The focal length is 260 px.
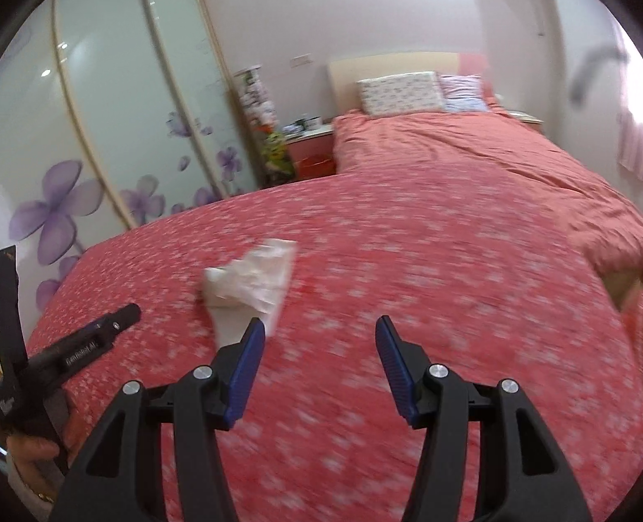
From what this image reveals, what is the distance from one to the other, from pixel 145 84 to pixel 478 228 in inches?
65.89

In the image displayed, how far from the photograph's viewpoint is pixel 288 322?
21.8 centimetres

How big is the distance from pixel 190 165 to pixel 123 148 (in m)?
0.547

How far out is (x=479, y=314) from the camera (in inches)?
6.87

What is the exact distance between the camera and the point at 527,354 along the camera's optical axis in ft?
0.443

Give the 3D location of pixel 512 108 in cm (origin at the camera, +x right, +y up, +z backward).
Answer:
(194.3, 155.6, -167.3)

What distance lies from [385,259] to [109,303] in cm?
44.0

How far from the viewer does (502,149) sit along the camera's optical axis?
3.245ft

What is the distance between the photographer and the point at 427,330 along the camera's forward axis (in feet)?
0.588

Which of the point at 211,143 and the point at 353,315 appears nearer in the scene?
the point at 353,315

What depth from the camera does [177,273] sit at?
0.324 metres

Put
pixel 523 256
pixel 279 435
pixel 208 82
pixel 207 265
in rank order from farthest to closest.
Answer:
pixel 208 82, pixel 207 265, pixel 523 256, pixel 279 435

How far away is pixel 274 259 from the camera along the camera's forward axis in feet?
0.744

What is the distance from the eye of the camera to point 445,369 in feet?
0.242

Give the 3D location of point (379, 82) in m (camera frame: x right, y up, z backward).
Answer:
(0.464, 1.424, -1.632)

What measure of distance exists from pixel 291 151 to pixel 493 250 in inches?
79.34

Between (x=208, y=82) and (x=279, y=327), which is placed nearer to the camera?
(x=279, y=327)

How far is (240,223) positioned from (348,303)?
242 millimetres

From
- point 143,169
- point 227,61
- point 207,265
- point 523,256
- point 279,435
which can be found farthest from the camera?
point 227,61

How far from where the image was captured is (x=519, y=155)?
0.914 m

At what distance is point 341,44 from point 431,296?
7.680 ft

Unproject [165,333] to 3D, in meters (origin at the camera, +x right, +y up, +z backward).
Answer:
(-0.177, -0.082, -0.241)
